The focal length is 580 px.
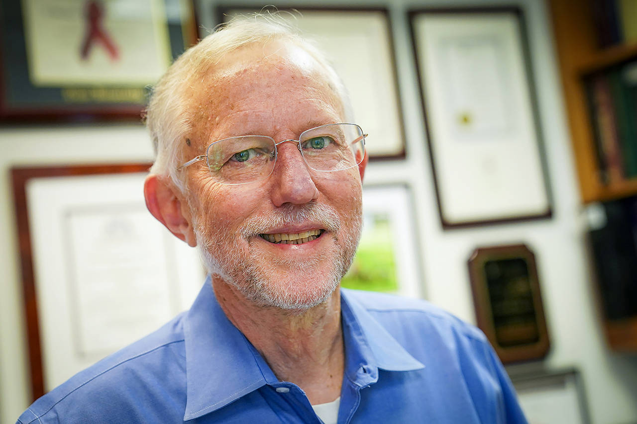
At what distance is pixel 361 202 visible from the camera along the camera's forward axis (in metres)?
1.04

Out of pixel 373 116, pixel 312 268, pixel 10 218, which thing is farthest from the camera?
pixel 373 116

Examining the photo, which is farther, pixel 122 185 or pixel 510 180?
pixel 510 180

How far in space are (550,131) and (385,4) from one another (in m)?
0.80

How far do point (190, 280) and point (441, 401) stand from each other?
950 millimetres

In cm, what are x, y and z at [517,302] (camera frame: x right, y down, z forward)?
(72, 33, 208)

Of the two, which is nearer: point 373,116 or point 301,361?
point 301,361

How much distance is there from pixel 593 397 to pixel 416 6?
159cm

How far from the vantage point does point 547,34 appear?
2277 millimetres

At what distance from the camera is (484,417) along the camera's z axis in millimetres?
1110

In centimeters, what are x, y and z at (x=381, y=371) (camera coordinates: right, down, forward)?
(11, 29, 105)

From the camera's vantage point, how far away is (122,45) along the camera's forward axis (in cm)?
179

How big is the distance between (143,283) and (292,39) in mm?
974

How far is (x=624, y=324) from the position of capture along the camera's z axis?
82.0 inches

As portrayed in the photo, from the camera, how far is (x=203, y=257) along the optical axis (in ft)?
3.32

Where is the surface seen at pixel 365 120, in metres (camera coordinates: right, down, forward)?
(0.16, -0.32, 2.00)

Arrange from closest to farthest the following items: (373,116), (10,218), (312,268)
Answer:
(312,268) → (10,218) → (373,116)

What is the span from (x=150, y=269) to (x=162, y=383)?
832mm

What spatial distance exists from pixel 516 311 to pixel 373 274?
55cm

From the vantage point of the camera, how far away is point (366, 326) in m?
1.10

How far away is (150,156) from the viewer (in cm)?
178

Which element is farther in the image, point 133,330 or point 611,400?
point 611,400

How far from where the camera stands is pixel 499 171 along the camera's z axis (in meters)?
2.13
